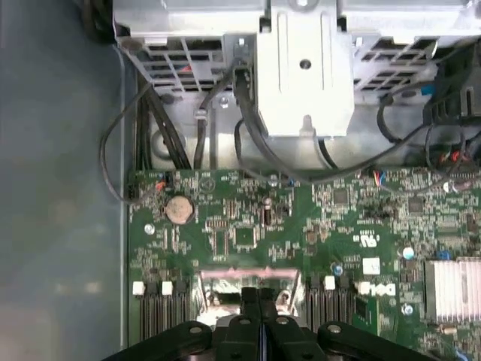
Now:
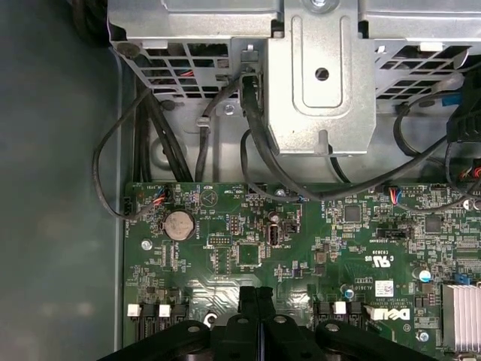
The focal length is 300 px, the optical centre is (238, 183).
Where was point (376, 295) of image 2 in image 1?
[364, 272]
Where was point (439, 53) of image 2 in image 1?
[412, 45]
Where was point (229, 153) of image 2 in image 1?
[225, 143]
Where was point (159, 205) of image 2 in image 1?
[160, 192]
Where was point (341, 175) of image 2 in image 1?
[330, 161]
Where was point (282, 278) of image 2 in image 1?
[276, 258]
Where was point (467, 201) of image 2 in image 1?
[446, 183]
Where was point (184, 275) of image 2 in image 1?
[185, 257]
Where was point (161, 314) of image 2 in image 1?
[163, 292]
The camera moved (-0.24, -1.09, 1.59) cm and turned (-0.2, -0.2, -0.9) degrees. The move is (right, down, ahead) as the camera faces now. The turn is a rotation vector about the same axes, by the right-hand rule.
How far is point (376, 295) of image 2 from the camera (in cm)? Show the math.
Match in image 1: (364, 272)
Lens distortion: small
Corrected for the turn = (364, 272) rotated by (0.2, 0.2, 0.9) degrees = (364, 273)
Shift in y = 273 - 295 = -22 px
Pixels from centre = 273 - 183 = 90 px
Depth = (focal length * move down - pixels from centre * move ahead) / shift = (300 * (-1.09) - 90 * 1.59) / (-22) = (-327 - 143.1) / (-22) = -470.1 / (-22) = 21.4 cm
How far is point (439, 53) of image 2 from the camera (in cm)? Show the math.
Match in image 1: (412, 45)
Lens distortion: small
Corrected for the turn = (412, 45) rotated by (0.2, 0.2, 0.9) degrees = (416, 46)
Shift in x = 416 - 439 = -23 px
Pixels from centre = 416 - 238 = 178 px
Depth = (focal length * move right - pixels from centre * move ahead) / shift = (300 * (-0.24) - 178 * 1.59) / (-23) = (-72 - 283.02) / (-23) = -355.02 / (-23) = 15.4 cm
